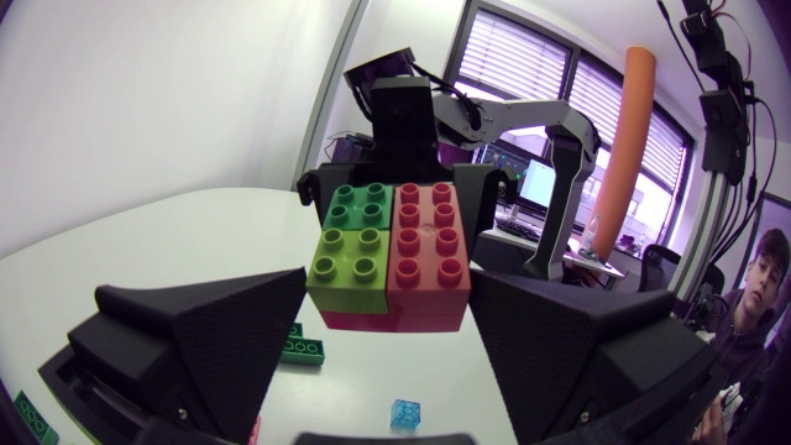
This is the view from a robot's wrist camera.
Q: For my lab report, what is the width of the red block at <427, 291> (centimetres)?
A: 3.0 centimetres
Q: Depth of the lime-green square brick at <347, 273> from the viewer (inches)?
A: 4.1 inches
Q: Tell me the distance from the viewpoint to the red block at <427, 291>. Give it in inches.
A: 3.8 inches
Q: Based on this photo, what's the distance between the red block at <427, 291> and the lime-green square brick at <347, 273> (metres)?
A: 0.030 metres
